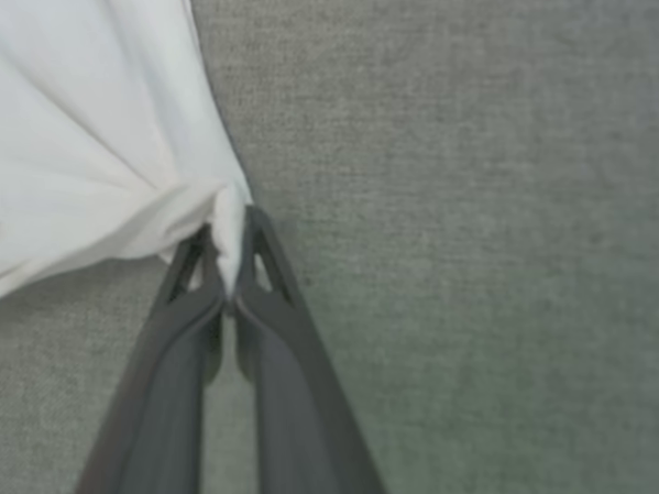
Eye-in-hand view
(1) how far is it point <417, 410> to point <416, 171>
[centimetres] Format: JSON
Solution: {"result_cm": 5.5}
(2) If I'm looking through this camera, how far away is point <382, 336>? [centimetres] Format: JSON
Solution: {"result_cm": 13.2}
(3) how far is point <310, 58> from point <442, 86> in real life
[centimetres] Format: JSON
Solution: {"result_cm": 3.2}
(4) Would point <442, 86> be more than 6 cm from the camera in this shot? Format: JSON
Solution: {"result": true}
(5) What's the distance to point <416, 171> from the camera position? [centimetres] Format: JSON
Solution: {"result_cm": 13.0}
